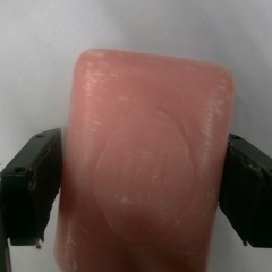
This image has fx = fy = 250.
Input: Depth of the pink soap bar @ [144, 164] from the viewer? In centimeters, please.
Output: 6.7 centimeters
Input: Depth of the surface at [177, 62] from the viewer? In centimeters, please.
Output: 6.8 centimeters
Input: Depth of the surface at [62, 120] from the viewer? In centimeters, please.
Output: 10.3 centimeters
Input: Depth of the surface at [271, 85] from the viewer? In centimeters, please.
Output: 11.1 centimeters
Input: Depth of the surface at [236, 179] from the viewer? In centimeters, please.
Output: 7.7 centimeters
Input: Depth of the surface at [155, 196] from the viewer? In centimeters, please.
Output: 6.8 centimeters
